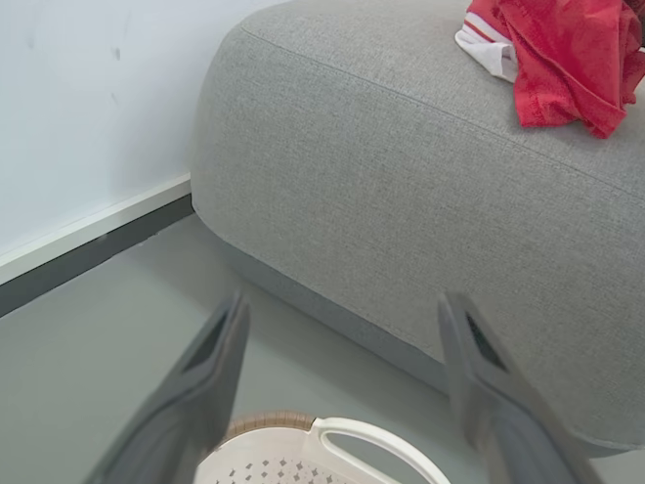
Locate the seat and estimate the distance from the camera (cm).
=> 447,194, 39 cm
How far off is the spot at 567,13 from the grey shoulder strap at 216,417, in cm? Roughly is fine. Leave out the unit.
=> Not in this picture.
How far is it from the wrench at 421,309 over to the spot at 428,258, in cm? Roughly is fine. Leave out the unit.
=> Not in the image.
